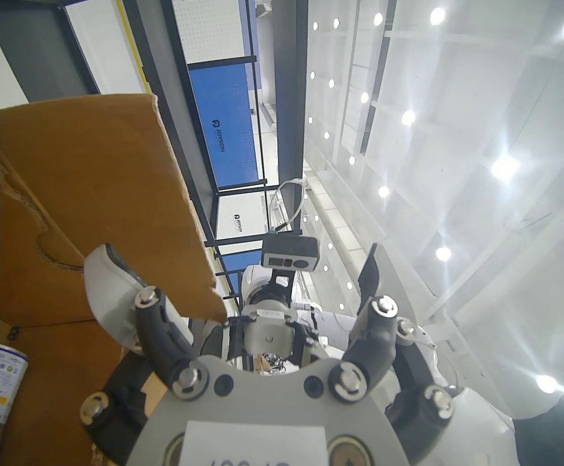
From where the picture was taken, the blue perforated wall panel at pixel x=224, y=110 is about 2.47 meters away.
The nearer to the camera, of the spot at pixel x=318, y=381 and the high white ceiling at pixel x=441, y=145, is the spot at pixel x=318, y=381.
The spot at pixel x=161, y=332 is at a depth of 0.07 meters.
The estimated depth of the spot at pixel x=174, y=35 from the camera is 0.63 meters.
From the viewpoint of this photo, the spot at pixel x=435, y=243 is 4.20 meters away.
